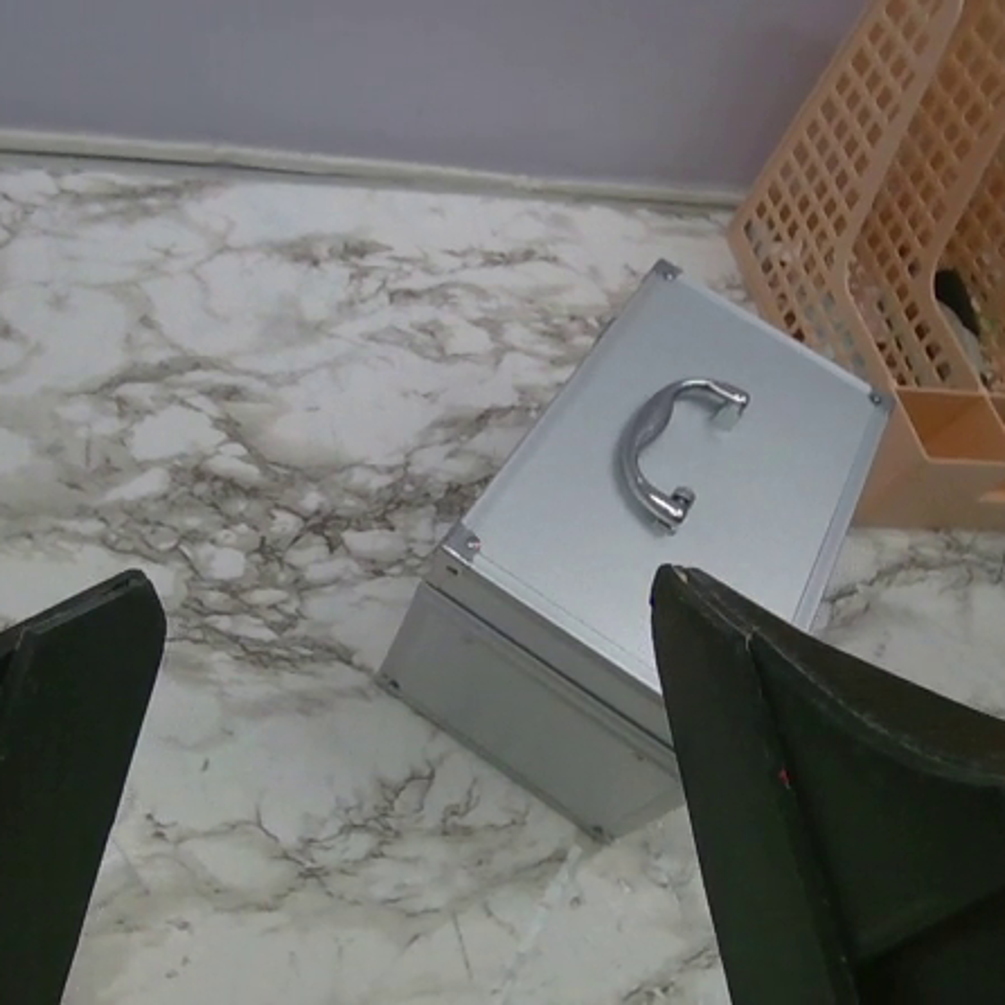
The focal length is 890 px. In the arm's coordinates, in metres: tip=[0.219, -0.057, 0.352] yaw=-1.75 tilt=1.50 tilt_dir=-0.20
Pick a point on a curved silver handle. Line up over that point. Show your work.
Curved silver handle: pixel (668, 508)
Going straight down, the gripper lands at: (272, 921)
Offset right in the picture ~ 0.151 m
Offset up in the picture ~ 0.147 m
Picture right, in the arm's axes = (cos(yaw), sin(yaw)) = (cos(-1.75), sin(-1.75)) = (-0.178, -0.984)
Picture up, in the arm's axes = (-sin(yaw), cos(yaw)) = (0.984, -0.178)
Move = offset right * picture right + offset up * picture up = 0.151 * (-0.178, -0.984) + 0.147 * (0.984, -0.178) = (0.118, -0.175) m
New position = tip + move = (0.219, -0.057) + (0.118, -0.175) = (0.337, -0.232) m
Distance to move = sqrt(0.118**2 + (-0.175)**2) = 0.211 m
Lined up before the move (within 0.02 m)? 0.211 >= 0.02, so no
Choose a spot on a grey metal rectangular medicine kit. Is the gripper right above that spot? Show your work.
Grey metal rectangular medicine kit: pixel (701, 442)
Going straight down, the gripper lands at: (272, 921)
Offset right in the picture ~ 0.179 m
Offset up in the picture ~ 0.194 m
Picture right, in the arm's axes = (cos(yaw), sin(yaw)) = (cos(-1.75), sin(-1.75)) = (-0.178, -0.984)
Picture up, in the arm's axes = (-sin(yaw), cos(yaw)) = (0.984, -0.178)
Move = offset right * picture right + offset up * picture up = 0.179 * (-0.178, -0.984) + 0.194 * (0.984, -0.178) = (0.159, -0.211) m
New position = tip + move = (0.219, -0.057) + (0.159, -0.211) = (0.378, -0.268) m
Distance to move = sqrt(0.159**2 + (-0.211)**2) = 0.264 m
Lined up (within 0.02 m)? 0.264 >= 0.02, so no
